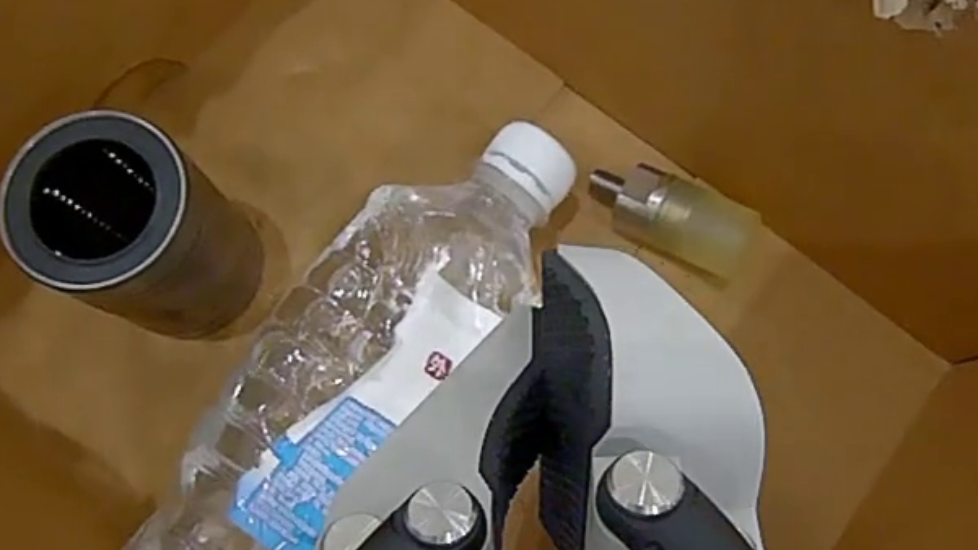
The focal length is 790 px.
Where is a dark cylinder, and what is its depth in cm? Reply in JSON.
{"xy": [109, 215], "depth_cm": 23.3}
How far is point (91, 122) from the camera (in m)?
0.216
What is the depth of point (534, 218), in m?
0.258
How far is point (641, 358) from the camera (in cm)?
10.0
